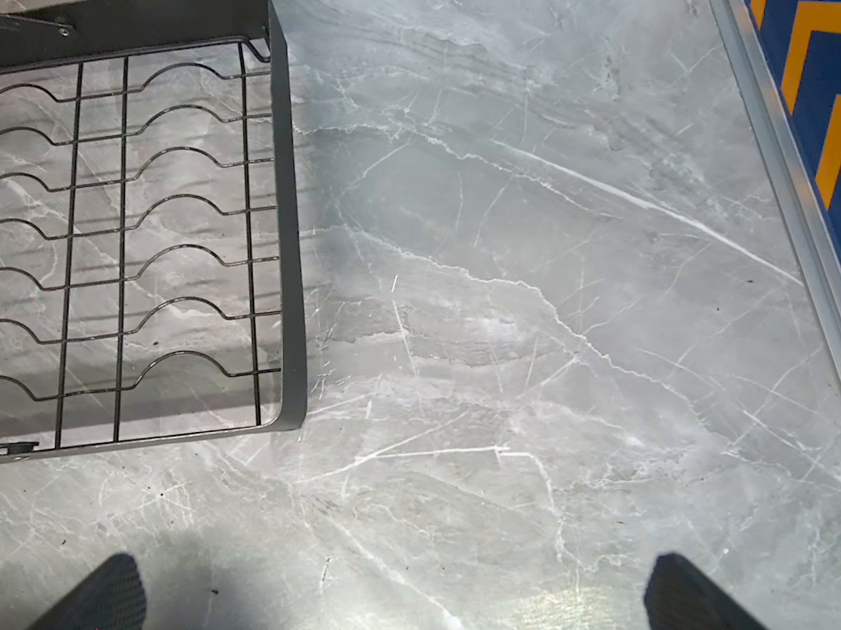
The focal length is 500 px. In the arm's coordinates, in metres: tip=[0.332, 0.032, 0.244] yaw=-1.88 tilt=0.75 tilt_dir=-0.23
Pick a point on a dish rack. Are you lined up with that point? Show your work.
Dish rack: at (3, 204)
Spot straight below the gripper: (424, 489)
Error right in the image: about -0.318 m
Error up in the image: about 0.193 m
Image right, in the arm's axes = (cos(yaw), sin(yaw)) = (cos(-1.88), sin(-1.88)) = (-0.304, -0.953)
Image up, in the arm's axes = (-sin(yaw), cos(yaw)) = (0.953, -0.304)
Move = error right * image right + error up * image up = -0.318 * (-0.304, -0.953) + 0.193 * (0.953, -0.304) = (0.281, 0.244) m
Goal = tip + move = (0.332, 0.032) + (0.281, 0.244) = (0.613, 0.276) m
Length of the move = sqrt(0.281^2 + 0.244^2) = 0.372 m
Lined up (within 0.02 m)? 0.372 >= 0.02, so no
